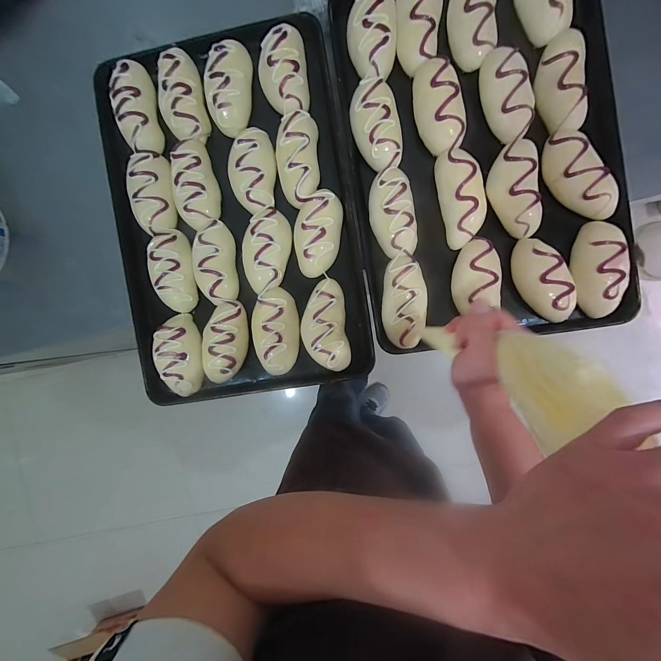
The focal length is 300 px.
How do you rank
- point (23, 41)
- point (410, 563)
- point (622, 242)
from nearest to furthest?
point (410, 563) < point (622, 242) < point (23, 41)

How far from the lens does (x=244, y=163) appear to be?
47.5 cm

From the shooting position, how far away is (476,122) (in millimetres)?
497

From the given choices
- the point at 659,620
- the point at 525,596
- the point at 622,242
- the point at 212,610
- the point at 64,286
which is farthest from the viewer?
the point at 64,286

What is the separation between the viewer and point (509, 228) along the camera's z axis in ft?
1.555

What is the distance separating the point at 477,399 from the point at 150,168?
0.588 m

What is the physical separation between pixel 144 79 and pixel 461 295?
2.063 ft

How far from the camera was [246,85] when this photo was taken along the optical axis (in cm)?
49.3

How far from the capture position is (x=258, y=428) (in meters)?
1.953

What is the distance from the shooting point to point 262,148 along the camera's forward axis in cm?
48.2

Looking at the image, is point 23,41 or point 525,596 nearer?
point 525,596

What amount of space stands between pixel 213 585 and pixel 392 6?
0.761 m

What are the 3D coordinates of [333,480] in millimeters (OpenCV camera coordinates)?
(5, 255, 508)

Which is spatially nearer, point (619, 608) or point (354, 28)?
point (619, 608)

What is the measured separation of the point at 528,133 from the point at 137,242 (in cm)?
67.2

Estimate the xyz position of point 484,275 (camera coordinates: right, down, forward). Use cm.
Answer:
(23.7, -8.5, 45.8)

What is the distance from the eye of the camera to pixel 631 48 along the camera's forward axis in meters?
0.478

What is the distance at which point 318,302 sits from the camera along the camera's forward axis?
479 mm

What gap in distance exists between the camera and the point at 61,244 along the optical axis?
0.697 metres

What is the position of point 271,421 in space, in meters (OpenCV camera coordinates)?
(-0.391, 0.608, 1.988)

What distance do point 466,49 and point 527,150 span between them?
0.183m

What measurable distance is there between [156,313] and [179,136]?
30.9 centimetres

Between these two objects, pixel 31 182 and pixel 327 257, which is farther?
pixel 31 182
